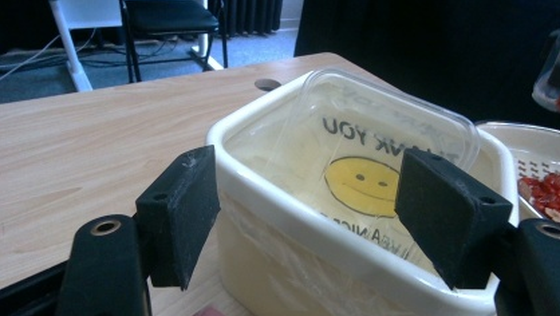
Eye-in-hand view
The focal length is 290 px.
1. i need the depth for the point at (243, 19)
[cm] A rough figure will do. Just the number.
233
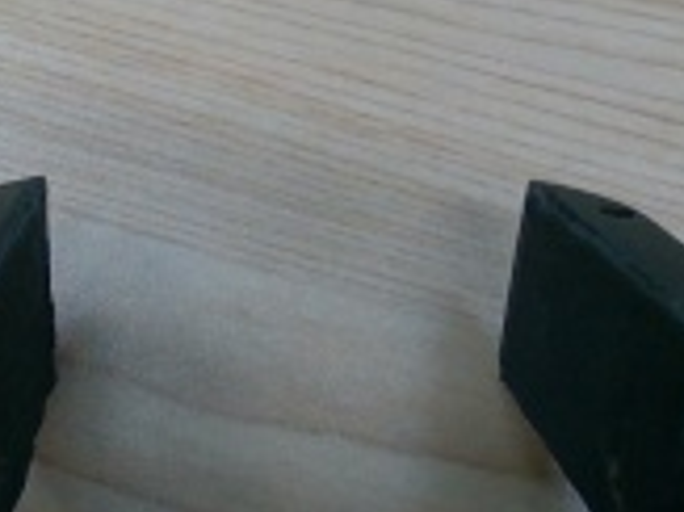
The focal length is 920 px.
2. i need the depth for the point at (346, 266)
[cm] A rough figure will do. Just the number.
12
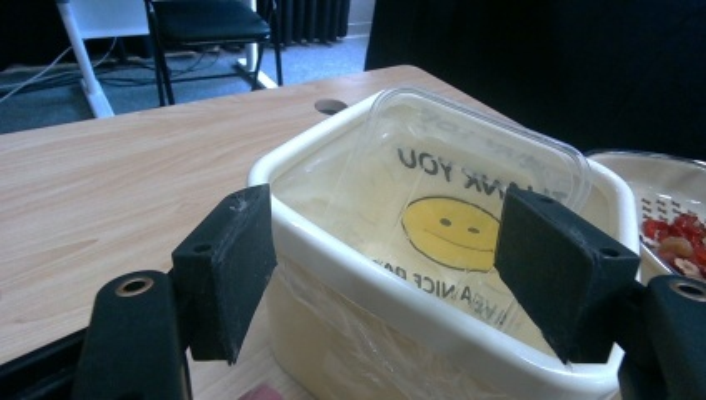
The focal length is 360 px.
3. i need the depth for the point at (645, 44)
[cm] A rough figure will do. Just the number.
103
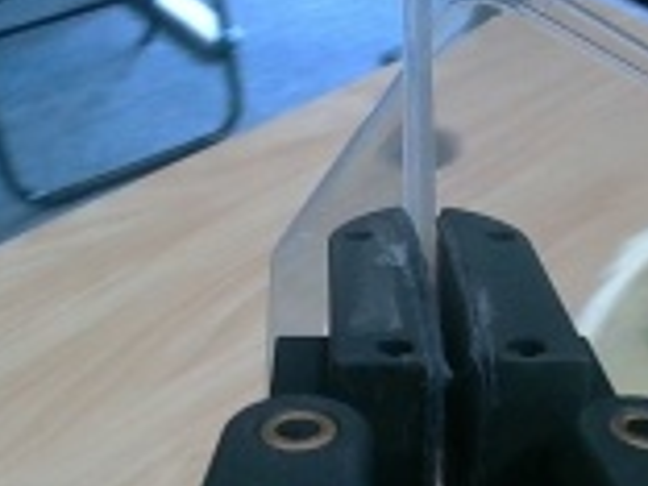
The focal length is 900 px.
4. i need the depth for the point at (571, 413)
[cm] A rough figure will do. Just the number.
8
